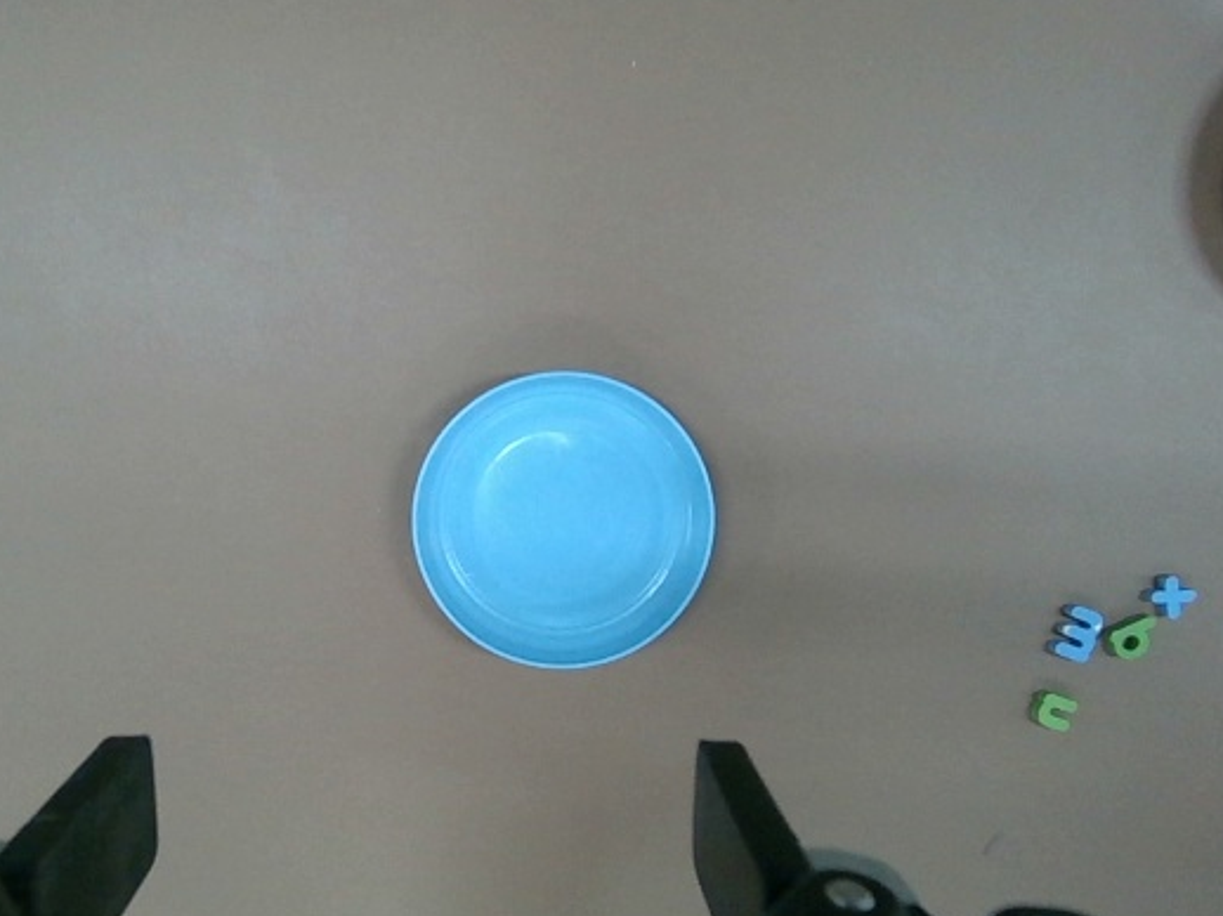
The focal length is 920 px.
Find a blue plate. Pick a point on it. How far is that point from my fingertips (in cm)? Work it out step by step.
Where the fingertips would meet: pixel (424, 792), depth ≈ 16.4 cm
Blue plate: pixel (560, 506), depth ≈ 62.7 cm
Ahead = object depth − fingertip depth = 62.7 − 16.4 = 46.3 cm
Right of the fingertips ≈ 6.4 cm
Down from the fingertips ≈ -2.2 cm
Distance = √(ahead² + right² + down²) = √(46.3² + 6.4² + (-2.2)²) = 46.8 cm
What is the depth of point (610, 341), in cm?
62.1
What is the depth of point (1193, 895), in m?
0.651
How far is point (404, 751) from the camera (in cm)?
65.1
